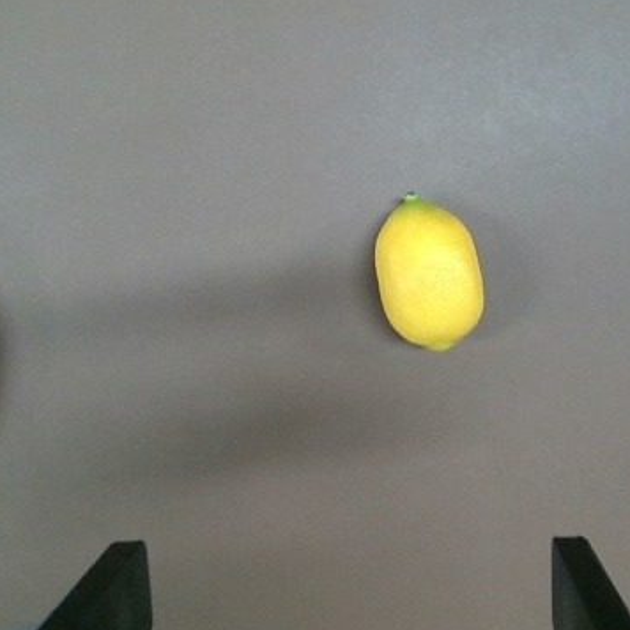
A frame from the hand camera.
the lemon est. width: 2.3 in
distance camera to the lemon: 14.9 in
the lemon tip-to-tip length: 3.6 in
